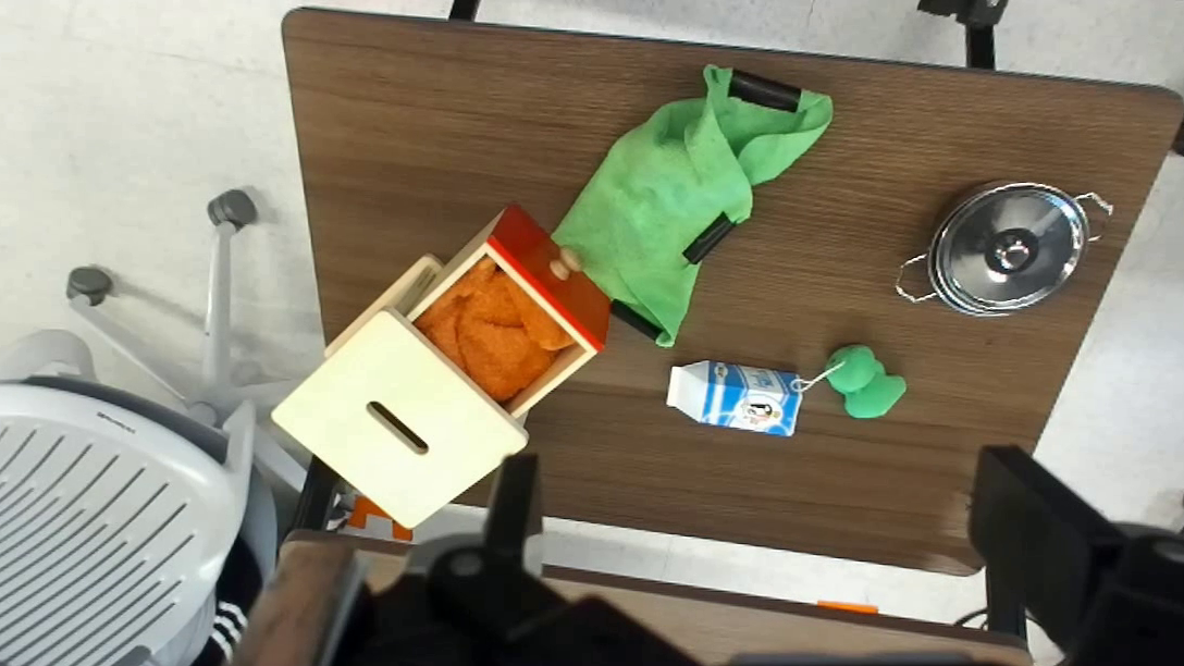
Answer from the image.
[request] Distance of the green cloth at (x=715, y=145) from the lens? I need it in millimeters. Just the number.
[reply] 535
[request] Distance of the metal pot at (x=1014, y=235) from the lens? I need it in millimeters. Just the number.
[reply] 569
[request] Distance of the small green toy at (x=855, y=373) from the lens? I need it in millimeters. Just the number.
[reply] 650
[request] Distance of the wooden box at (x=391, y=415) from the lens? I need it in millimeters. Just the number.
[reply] 655
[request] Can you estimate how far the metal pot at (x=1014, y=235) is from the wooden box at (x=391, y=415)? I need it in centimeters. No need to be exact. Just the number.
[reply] 50
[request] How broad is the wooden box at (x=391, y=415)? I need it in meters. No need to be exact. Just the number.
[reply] 0.18
